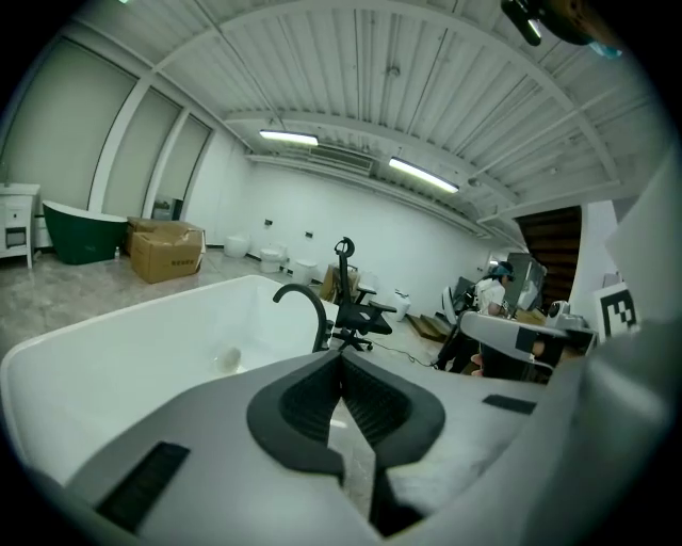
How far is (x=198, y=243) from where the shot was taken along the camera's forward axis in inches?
69.86

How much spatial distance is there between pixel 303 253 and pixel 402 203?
2.654 metres

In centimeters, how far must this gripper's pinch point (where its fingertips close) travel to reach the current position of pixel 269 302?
119.5

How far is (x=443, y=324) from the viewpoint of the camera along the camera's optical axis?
11.099 feet

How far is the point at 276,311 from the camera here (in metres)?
1.156

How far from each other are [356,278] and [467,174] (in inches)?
103.43

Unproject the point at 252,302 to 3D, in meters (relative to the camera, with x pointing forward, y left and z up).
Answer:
(1.131, 0.670, -0.216)

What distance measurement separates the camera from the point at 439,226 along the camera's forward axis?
136.42 inches

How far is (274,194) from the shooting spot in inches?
146.07

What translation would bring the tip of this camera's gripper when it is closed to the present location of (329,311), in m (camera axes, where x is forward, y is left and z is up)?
(0.981, 0.078, -0.208)

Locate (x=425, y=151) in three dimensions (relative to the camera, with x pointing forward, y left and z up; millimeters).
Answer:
(1836, -1236, 1764)

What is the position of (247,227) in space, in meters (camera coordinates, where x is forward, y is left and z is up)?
(3.868, 2.453, 1.237)

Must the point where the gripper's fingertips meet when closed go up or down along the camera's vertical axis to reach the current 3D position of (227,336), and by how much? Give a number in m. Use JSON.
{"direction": "down", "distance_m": 0.348}

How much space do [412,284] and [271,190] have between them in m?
4.265

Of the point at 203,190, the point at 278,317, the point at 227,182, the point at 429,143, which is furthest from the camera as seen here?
the point at 227,182

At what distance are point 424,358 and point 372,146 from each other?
3618mm

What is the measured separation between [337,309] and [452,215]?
136.71 inches

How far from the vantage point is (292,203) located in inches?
145.64

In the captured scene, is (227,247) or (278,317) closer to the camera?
(278,317)

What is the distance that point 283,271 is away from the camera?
150.70 inches

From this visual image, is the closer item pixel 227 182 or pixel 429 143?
pixel 429 143

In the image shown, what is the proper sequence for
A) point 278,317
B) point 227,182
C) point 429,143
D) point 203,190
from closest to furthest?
1. point 278,317
2. point 429,143
3. point 203,190
4. point 227,182

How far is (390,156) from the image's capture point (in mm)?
2546

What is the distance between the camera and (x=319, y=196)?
362.7 centimetres

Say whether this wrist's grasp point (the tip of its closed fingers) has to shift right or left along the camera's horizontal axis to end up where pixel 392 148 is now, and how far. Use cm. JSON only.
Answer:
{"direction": "right", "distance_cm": 90.7}

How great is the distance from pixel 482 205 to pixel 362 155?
2.648m

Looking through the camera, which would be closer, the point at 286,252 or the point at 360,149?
the point at 360,149
